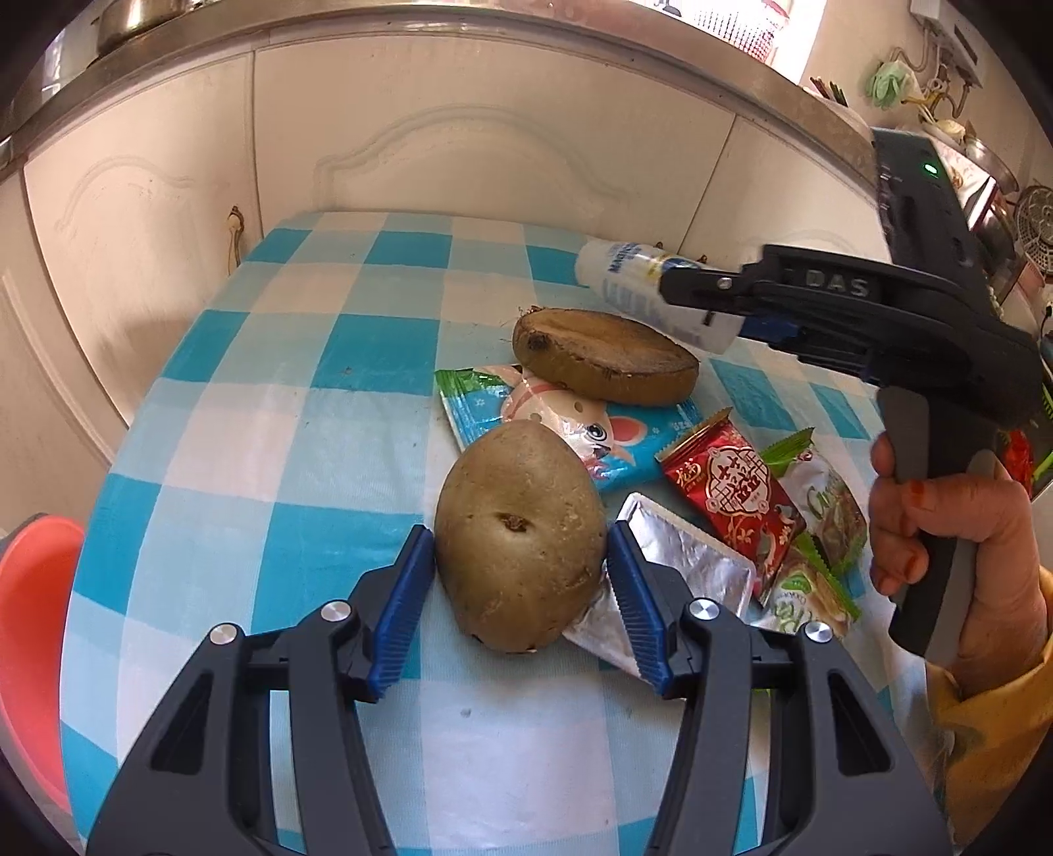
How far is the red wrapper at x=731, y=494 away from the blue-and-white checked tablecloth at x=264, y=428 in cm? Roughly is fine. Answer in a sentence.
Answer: I get 19 cm.
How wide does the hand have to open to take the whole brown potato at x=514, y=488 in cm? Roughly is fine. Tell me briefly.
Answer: 5 cm or so.
